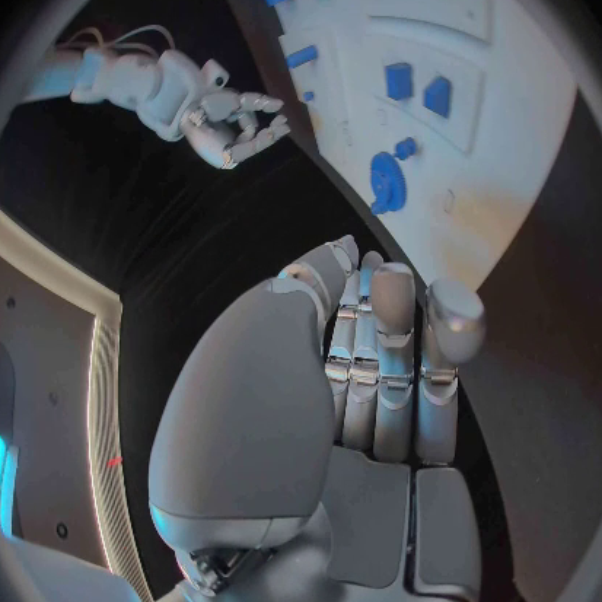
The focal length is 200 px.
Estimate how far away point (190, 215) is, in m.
1.21
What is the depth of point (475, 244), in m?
0.13
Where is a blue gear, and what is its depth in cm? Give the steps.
Location: (388, 181)
Edges: (388, 153), (388, 210)
Span in the image = 210 - 153 = 57 px
Real span ≈ 5.7 cm
Distance from the camera = focal length · real span / span in the image = 200 · 5.7 / 57 = 20.0 cm
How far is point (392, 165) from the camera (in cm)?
18.1
